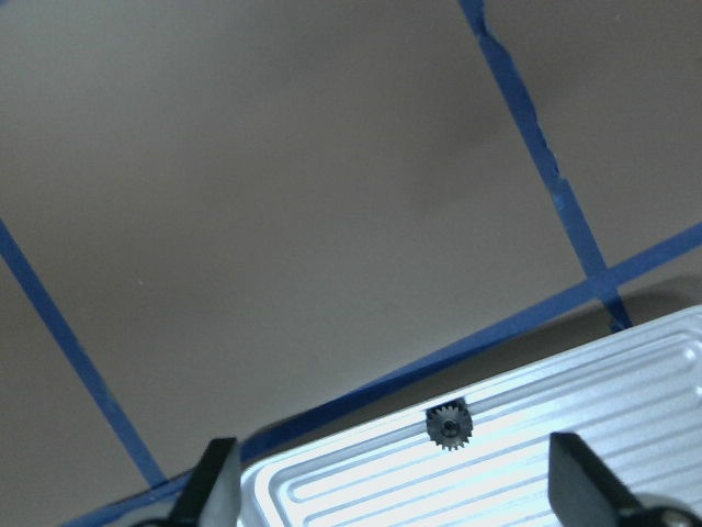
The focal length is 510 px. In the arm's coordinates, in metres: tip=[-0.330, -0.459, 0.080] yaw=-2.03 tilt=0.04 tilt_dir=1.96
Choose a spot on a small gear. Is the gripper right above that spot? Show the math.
Small gear: at (449, 424)
Where the gripper would land: (382, 358)
Error right in the picture ≈ 0.029 m
Error up in the picture ≈ -0.028 m
Picture right, in the arm's axes = (cos(yaw), sin(yaw)) = (cos(-2.03), sin(-2.03)) = (-0.443, -0.896)
Picture up, in the arm's axes = (-sin(yaw), cos(yaw)) = (0.896, -0.443)
Move = error right × picture right + error up × picture up = 0.029 × (-0.443, -0.896) + (-0.028) × (0.896, -0.443) = (-0.038, -0.014) m
Goal = tip + move = (-0.330, -0.459) + (-0.038, -0.014) = (-0.368, -0.473) m
Length of the move = √((-0.038)² + (-0.014)²) = 0.040 m
Lined up (within 0.02 m)? 0.040 ≥ 0.02, so no
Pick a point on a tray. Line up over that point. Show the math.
Tray: at (615, 440)
Where the gripper would land: (382, 358)
Error right in the picture ≈ 0.112 m
Error up in the picture ≈ -0.043 m
Picture right, in the arm's axes = (cos(yaw), sin(yaw)) = (cos(-2.03), sin(-2.03)) = (-0.443, -0.896)
Picture up, in the arm's axes = (-sin(yaw), cos(yaw)) = (0.896, -0.443)
Move = error right × picture right + error up × picture up = 0.112 × (-0.443, -0.896) + (-0.043) × (0.896, -0.443) = (-0.088, -0.081) m
Goal = tip + move = (-0.330, -0.459) + (-0.088, -0.081) = (-0.418, -0.540) m
Length of the move = √((-0.088)² + (-0.081)²) = 0.120 m
Lined up before moving (within 0.02 m)? 0.120 ≥ 0.02, so no
